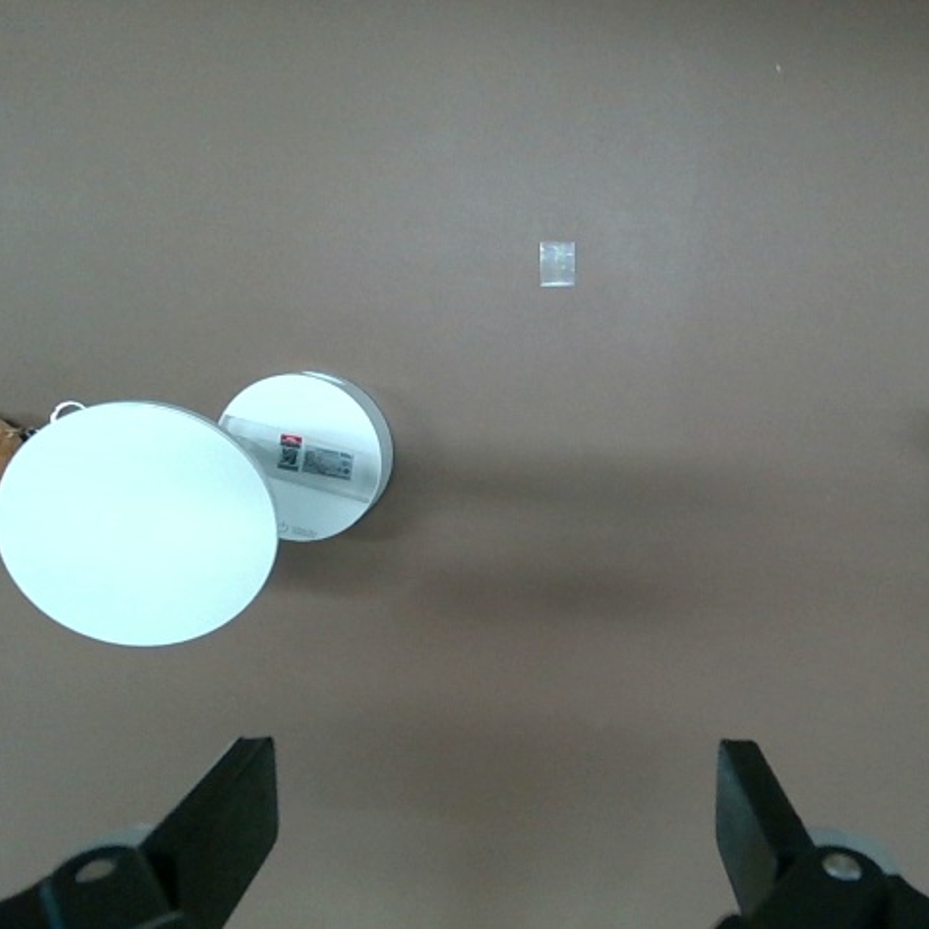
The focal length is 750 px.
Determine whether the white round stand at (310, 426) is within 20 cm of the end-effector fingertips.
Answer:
Nope
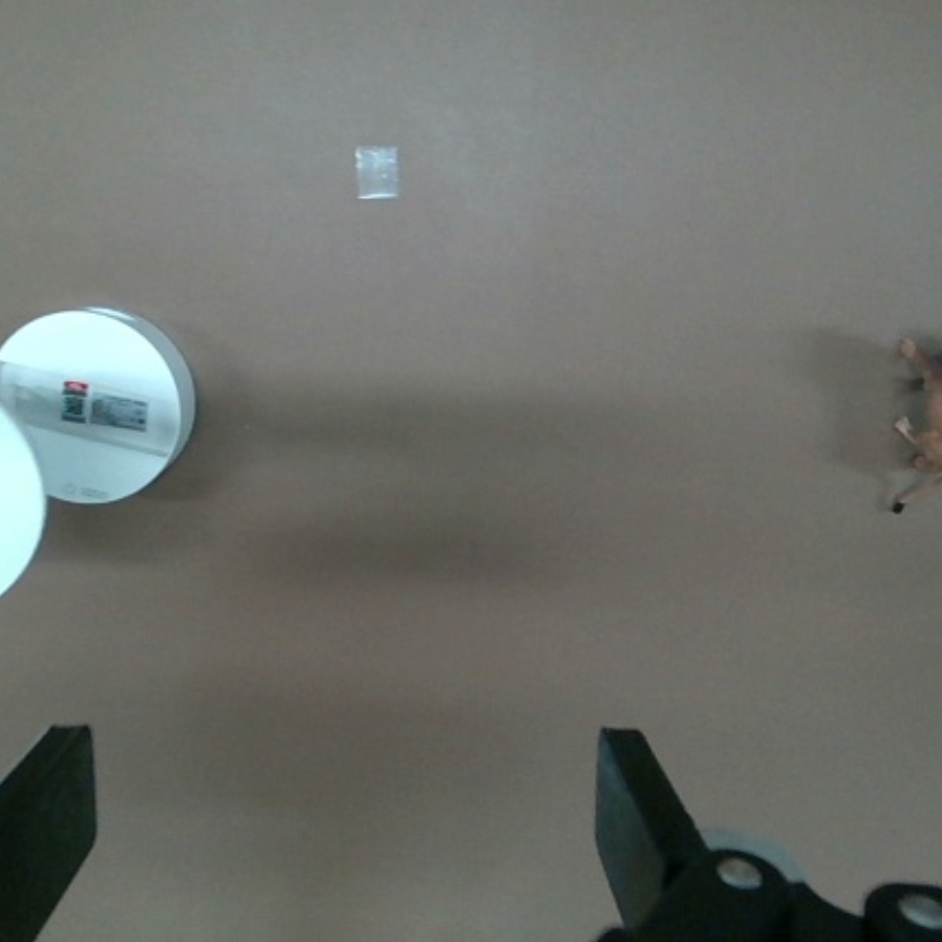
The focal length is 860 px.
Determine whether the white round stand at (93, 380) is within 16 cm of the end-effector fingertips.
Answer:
Nope
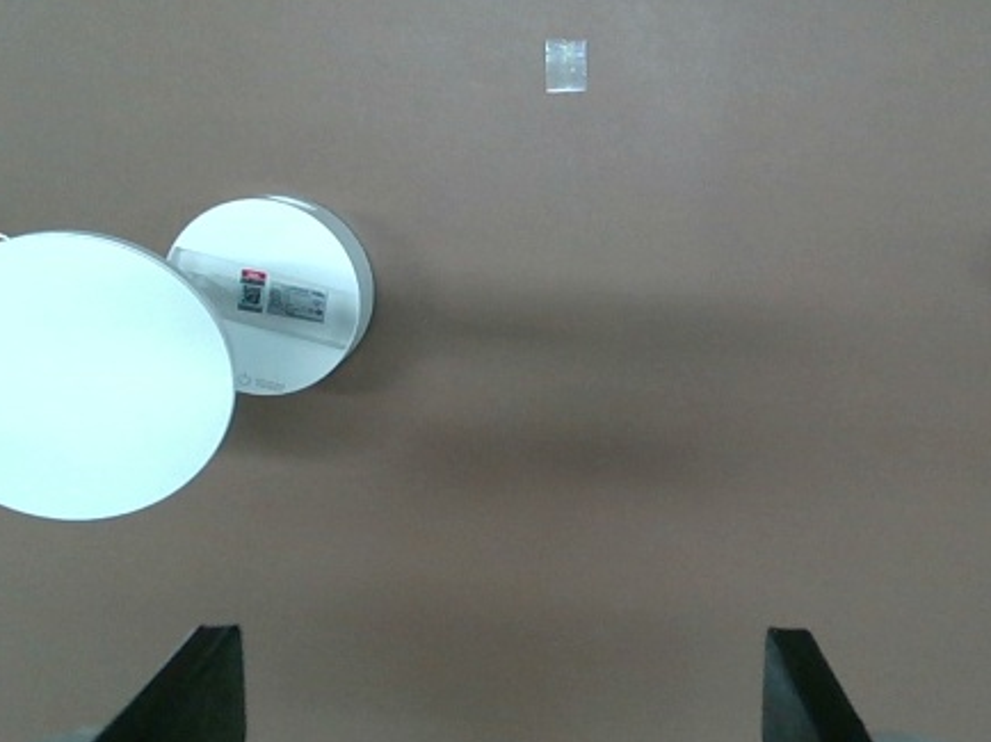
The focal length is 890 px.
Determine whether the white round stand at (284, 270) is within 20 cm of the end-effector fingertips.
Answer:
Nope
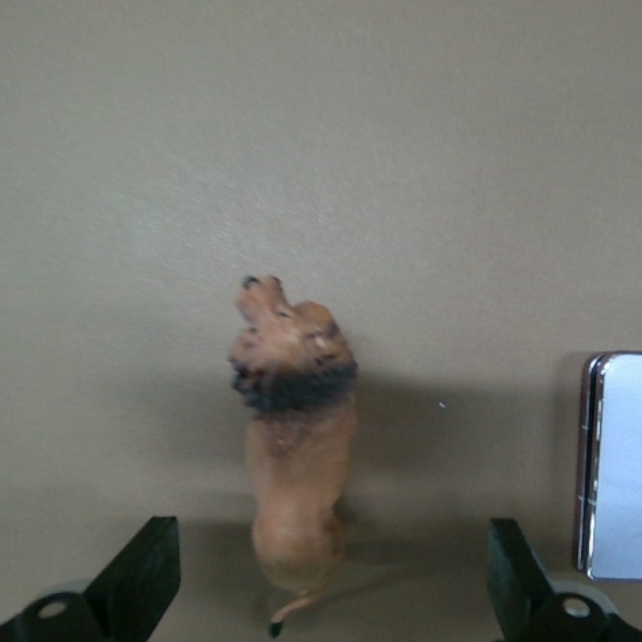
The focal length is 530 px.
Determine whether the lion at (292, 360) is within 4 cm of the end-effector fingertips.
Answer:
Nope
